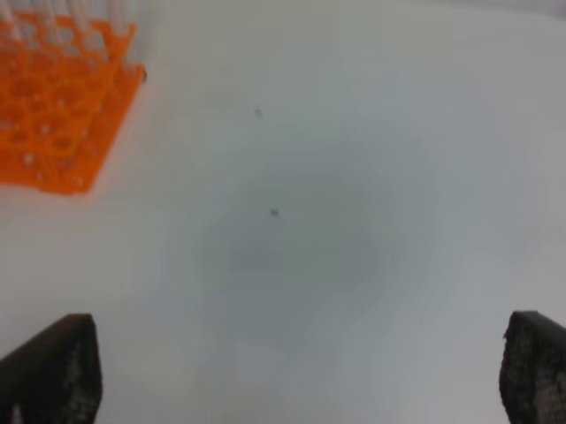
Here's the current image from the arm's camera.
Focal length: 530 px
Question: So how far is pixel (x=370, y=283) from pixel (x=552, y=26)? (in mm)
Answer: 397

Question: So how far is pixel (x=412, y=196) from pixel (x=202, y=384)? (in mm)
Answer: 226

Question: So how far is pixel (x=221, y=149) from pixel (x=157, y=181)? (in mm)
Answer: 64

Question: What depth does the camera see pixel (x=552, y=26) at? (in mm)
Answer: 588

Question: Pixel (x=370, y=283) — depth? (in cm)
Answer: 39.3

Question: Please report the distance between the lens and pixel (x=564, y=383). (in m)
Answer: 0.099

